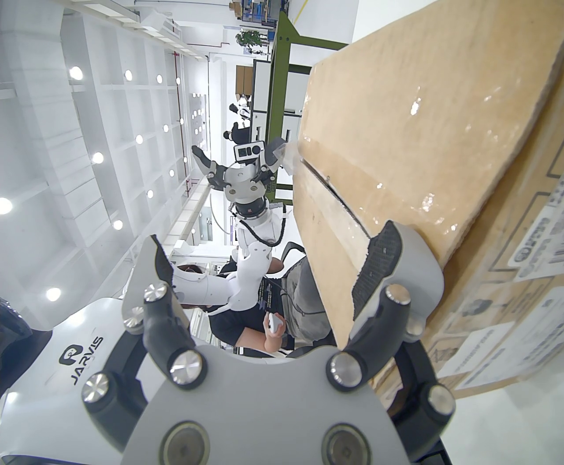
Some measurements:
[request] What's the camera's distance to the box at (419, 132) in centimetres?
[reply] 8.5 centimetres.
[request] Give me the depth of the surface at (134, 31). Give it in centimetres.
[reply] 476.8 centimetres.
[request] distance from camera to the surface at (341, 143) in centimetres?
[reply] 16.6 centimetres.
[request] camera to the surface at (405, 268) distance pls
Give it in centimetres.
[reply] 7.3 centimetres.
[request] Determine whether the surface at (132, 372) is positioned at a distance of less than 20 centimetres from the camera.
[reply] Yes.
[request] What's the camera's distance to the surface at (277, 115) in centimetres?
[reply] 84.5 centimetres.
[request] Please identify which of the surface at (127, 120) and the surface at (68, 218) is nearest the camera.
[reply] The surface at (68, 218).
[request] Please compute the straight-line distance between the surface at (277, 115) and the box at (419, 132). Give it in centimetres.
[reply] 86.1 centimetres.
